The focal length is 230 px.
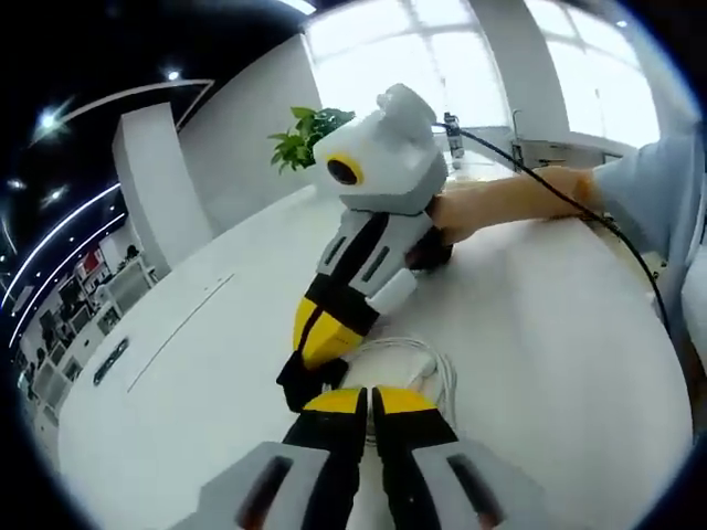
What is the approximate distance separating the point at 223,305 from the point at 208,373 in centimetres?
13.7

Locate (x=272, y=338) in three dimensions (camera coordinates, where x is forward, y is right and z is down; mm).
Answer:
(203, -88, 56)

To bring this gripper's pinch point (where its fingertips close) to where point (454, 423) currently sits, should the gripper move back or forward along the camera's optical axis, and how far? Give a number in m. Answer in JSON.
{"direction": "back", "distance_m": 0.021}

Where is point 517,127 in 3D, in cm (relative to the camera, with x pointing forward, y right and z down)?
(145.3, 139.5, -138.4)

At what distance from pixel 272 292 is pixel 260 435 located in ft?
0.631

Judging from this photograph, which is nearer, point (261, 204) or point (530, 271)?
point (530, 271)

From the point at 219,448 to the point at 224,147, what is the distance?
3.316 m

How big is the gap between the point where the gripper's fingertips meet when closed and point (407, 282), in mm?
59

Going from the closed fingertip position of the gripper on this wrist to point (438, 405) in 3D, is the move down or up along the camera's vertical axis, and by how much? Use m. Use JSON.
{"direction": "down", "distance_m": 0.023}

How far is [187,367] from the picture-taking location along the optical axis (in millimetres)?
194

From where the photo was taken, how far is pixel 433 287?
20.9 centimetres

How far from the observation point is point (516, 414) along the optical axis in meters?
0.094

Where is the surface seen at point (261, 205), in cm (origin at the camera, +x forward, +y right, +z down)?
(265.5, -131.8, -92.4)

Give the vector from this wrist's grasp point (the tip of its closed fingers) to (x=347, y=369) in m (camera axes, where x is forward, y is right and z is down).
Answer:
(0.027, -0.010, 0.012)

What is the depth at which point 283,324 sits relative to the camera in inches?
8.58

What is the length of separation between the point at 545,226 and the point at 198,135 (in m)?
3.846

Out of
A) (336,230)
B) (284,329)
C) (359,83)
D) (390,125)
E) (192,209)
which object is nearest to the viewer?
(390,125)

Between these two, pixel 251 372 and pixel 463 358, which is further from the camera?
pixel 251 372

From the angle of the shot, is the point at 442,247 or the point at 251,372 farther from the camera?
the point at 442,247

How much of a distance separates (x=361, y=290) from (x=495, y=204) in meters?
0.173

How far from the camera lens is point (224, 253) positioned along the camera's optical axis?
55.9cm

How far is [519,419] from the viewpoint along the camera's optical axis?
0.299ft

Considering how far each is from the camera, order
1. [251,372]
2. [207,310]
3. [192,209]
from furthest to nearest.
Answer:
[192,209]
[207,310]
[251,372]

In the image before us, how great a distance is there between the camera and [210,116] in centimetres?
203.2

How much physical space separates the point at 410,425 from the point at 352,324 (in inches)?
3.10

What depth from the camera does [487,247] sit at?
239 millimetres

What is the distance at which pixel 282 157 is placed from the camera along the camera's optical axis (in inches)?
28.33
